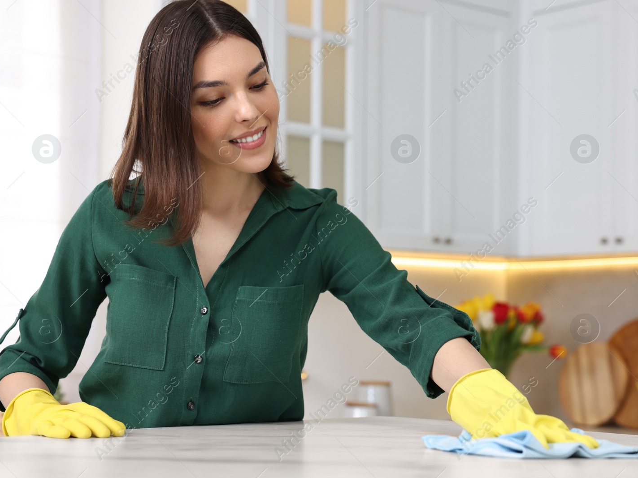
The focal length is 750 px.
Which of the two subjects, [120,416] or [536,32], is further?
[536,32]

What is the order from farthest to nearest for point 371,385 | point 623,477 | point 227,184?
point 371,385, point 227,184, point 623,477

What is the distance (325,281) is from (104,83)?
130cm

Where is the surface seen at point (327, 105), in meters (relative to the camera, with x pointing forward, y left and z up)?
(2.53, -0.03, 0.45)

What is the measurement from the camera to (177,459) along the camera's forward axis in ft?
2.31

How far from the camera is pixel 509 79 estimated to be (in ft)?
9.84

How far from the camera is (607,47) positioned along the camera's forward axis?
2.75m

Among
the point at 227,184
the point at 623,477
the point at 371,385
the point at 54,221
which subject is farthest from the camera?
the point at 371,385

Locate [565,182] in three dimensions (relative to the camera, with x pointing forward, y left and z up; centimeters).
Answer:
(287, -94, 22)

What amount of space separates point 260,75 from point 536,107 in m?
2.05

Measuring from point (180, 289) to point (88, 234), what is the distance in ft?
0.56

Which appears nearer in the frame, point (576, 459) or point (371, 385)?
point (576, 459)

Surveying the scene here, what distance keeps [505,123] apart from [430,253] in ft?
2.04

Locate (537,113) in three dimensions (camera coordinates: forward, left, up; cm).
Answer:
(297, -86, 50)

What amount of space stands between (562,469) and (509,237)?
7.93ft

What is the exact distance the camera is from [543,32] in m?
2.96

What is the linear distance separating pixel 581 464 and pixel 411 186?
2.06 meters

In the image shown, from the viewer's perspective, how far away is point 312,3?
8.14ft

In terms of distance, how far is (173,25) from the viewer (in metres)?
1.16

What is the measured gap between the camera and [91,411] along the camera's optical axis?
0.92 metres

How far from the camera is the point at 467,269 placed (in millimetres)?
3211

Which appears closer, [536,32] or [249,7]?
[249,7]

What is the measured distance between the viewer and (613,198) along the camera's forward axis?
8.93 feet
